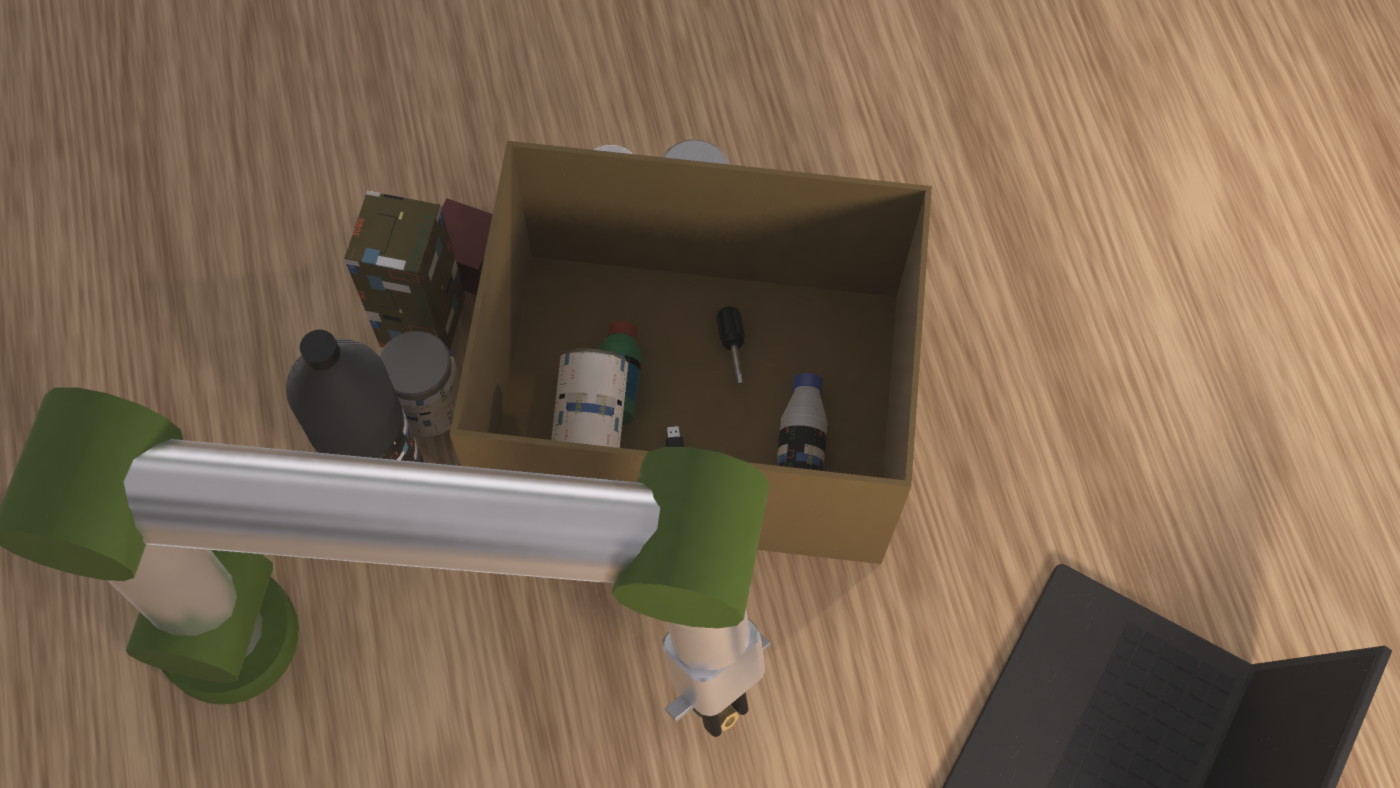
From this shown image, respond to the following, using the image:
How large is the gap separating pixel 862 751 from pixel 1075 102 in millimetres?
771

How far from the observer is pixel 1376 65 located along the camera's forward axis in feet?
5.90

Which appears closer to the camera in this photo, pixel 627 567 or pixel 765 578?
pixel 627 567

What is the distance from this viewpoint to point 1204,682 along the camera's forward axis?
4.921 ft

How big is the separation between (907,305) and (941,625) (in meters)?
0.31

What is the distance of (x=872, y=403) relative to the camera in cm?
162.1

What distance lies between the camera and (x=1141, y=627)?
152.0 cm

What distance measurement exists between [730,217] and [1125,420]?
1.498ft

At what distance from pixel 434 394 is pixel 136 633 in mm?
346

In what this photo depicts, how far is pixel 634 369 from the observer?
5.219 ft

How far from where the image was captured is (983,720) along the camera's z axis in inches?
58.39

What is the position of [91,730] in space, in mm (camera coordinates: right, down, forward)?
(-570, 315, 1482)

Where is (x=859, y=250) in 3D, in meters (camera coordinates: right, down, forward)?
(0.160, -0.144, 1.589)

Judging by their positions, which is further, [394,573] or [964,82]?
[964,82]

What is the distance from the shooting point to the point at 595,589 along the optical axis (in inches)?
60.70

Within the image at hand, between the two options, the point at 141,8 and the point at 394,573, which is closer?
the point at 394,573

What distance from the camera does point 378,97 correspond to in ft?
5.79
